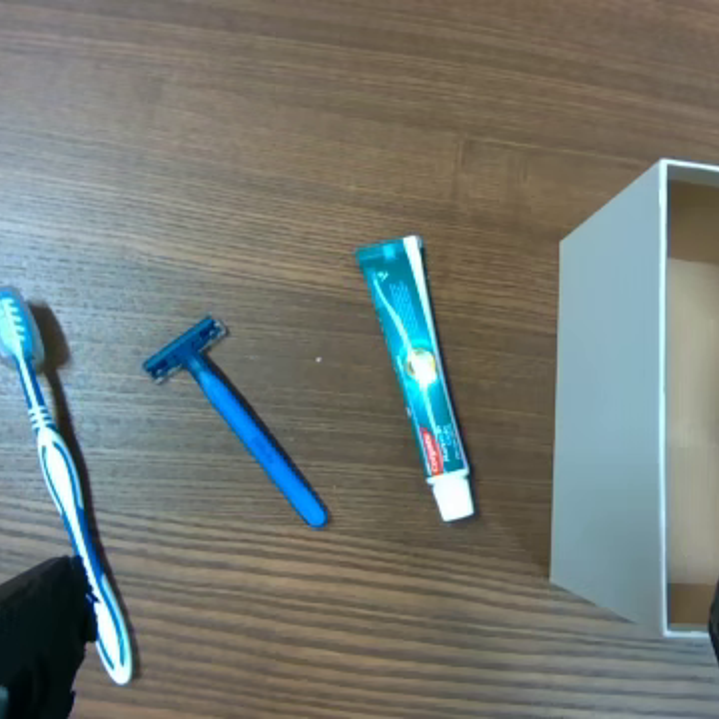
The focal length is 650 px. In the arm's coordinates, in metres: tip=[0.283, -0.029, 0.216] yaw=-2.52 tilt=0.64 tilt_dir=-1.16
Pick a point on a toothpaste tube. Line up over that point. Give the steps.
Toothpaste tube: at (392, 268)
Going straight down, the gripper lands at: (328, 506)
Gap right in the picture: about 0.029 m
Gap up in the picture: about 0.119 m
Picture right, in the arm's axes = (cos(yaw), sin(yaw)) = (cos(-2.52), sin(-2.52)) = (-0.813, -0.582)
Picture up, in the arm's axes = (-sin(yaw), cos(yaw)) = (0.582, -0.813)
Move = gap right * picture right + gap up * picture up = 0.029 * (-0.813, -0.582) + 0.119 * (0.582, -0.813) = (0.046, -0.114) m
New position = tip + move = (0.283, -0.029) + (0.046, -0.114) = (0.329, -0.143) m
Distance to move = sqrt(0.046^2 + (-0.114)^2) = 0.123 m
Already lined up (within 0.02 m)? 0.123 >= 0.02, so no
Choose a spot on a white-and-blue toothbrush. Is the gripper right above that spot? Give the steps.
White-and-blue toothbrush: at (10, 322)
Going straight down, the gripper lands at: (328, 506)
Gap right in the picture: about -0.144 m
Gap up in the picture: about 0.081 m
Picture right, in the arm's axes = (cos(yaw), sin(yaw)) = (cos(-2.52), sin(-2.52)) = (-0.813, -0.582)
Picture up, in the arm's axes = (-sin(yaw), cos(yaw)) = (0.582, -0.813)
Move = gap right * picture right + gap up * picture up = -0.144 * (-0.813, -0.582) + 0.081 * (0.582, -0.813) = (0.164, 0.018) m
New position = tip + move = (0.283, -0.029) + (0.164, 0.018) = (0.447, -0.011) m
Distance to move = sqrt(0.164^2 + 0.018^2) = 0.165 m
Lined up (within 0.02 m)? 0.165 >= 0.02, so no
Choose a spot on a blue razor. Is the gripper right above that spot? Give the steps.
Blue razor: at (178, 356)
Going straight down, the gripper lands at: (328, 506)
Gap right in the picture: about -0.073 m
Gap up in the picture: about 0.070 m
Picture right, in the arm's axes = (cos(yaw), sin(yaw)) = (cos(-2.52), sin(-2.52)) = (-0.813, -0.582)
Picture up, in the arm's axes = (-sin(yaw), cos(yaw)) = (0.582, -0.813)
Move = gap right * picture right + gap up * picture up = -0.073 * (-0.813, -0.582) + 0.070 * (0.582, -0.813) = (0.100, -0.014) m
New position = tip + move = (0.283, -0.029) + (0.100, -0.014) = (0.383, -0.043) m
Distance to move = sqrt(0.100^2 + (-0.014)^2) = 0.101 m
Lined up (within 0.02 m)? 0.101 >= 0.02, so no
